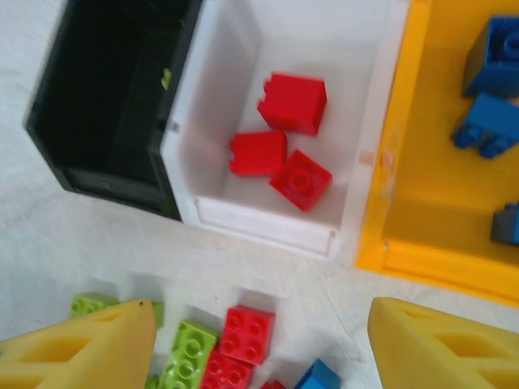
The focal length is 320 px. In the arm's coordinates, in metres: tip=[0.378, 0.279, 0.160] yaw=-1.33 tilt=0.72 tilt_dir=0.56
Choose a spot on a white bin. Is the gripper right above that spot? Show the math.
White bin: pixel (343, 42)
Where the gripper would land: (314, 286)
Gap right in the image ≈ 0.034 m
Gap up in the image ≈ 0.185 m
Image right, in the arm's axes = (cos(yaw), sin(yaw)) = (cos(-1.33), sin(-1.33)) = (0.238, -0.971)
Image up, in the arm's axes = (-sin(yaw), cos(yaw)) = (0.971, 0.238)
Move = gap right × image right + gap up × image up = 0.034 × (0.238, -0.971) + 0.185 × (0.971, 0.238) = (0.188, 0.011) m
Goal = tip + move = (0.378, 0.279) + (0.188, 0.011) = (0.566, 0.290) m
Length of the move = √(0.188² + 0.011²) = 0.188 m
Lined up (within 0.02 m)? 0.188 ≥ 0.02, so no
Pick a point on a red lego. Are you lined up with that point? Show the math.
Red lego: pixel (302, 180)
Where the gripper would land: (314, 286)
Gap right in the image ≈ -0.002 m
Gap up in the image ≈ 0.073 m
Image right, in the arm's axes = (cos(yaw), sin(yaw)) = (cos(-1.33), sin(-1.33)) = (0.238, -0.971)
Image up, in the arm's axes = (-sin(yaw), cos(yaw)) = (0.971, 0.238)
Move = gap right × image right + gap up × image up = -0.002 × (0.238, -0.971) + 0.073 × (0.971, 0.238) = (0.070, 0.019) m
Goal = tip + move = (0.378, 0.279) + (0.070, 0.019) = (0.448, 0.298) m
Length of the move = √(0.070² + 0.019²) = 0.073 m
Lined up (within 0.02 m)? 0.073 ≥ 0.02, so no
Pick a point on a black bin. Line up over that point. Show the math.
Black bin: pixel (100, 111)
Where the gripper would land: (314, 286)
Gap right in the image ≈ -0.175 m
Gap up in the image ≈ 0.149 m
Image right, in the arm's axes = (cos(yaw), sin(yaw)) = (cos(-1.33), sin(-1.33)) = (0.238, -0.971)
Image up, in the arm's axes = (-sin(yaw), cos(yaw)) = (0.971, 0.238)
Move = gap right × image right + gap up × image up = -0.175 × (0.238, -0.971) + 0.149 × (0.971, 0.238) = (0.103, 0.205) m
Goal = tip + move = (0.378, 0.279) + (0.103, 0.205) = (0.481, 0.484) m
Length of the move = √(0.103² + 0.205²) = 0.229 m
Lined up already (within 0.02 m)? 0.229 ≥ 0.02, so no
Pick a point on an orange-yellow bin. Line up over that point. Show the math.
Orange-yellow bin: pixel (436, 194)
Where the gripper would land: (314, 286)
Gap right in the image ≈ 0.086 m
Gap up in the image ≈ 0.059 m
Image right, in the arm's axes = (cos(yaw), sin(yaw)) = (cos(-1.33), sin(-1.33)) = (0.238, -0.971)
Image up, in the arm's axes = (-sin(yaw), cos(yaw)) = (0.971, 0.238)
Move = gap right × image right + gap up × image up = 0.086 × (0.238, -0.971) + 0.059 × (0.971, 0.238) = (0.078, -0.069) m
Goal = tip + move = (0.378, 0.279) + (0.078, -0.069) = (0.456, 0.210) m
Length of the move = √(0.078² + (-0.069)²) = 0.104 m
Lined up already (within 0.02 m)? 0.104 ≥ 0.02, so no
